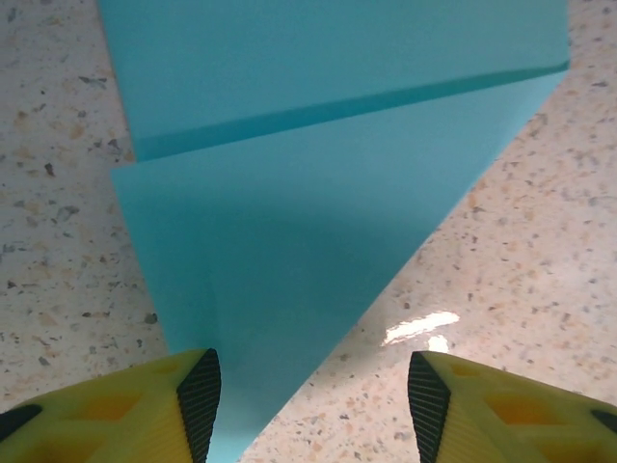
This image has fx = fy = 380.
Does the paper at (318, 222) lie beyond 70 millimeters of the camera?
Yes

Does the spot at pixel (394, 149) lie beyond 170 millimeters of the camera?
No

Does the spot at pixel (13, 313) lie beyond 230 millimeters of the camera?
No

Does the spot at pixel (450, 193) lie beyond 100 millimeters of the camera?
Yes

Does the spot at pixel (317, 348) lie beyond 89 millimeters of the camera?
Yes

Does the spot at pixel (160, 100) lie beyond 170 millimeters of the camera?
No

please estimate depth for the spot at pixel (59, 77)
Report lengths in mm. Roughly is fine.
97 millimeters

